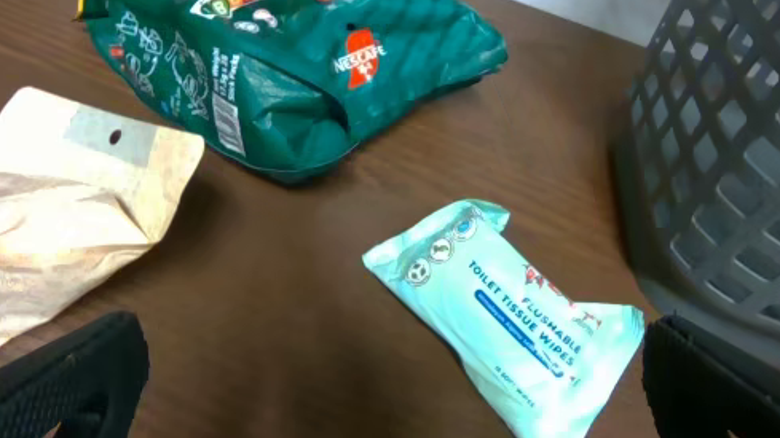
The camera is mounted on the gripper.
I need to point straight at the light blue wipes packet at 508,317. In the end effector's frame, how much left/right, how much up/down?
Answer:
right 5.1 centimetres, down 9.0 centimetres
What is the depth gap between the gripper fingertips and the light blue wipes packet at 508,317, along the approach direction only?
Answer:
approximately 10.2 centimetres
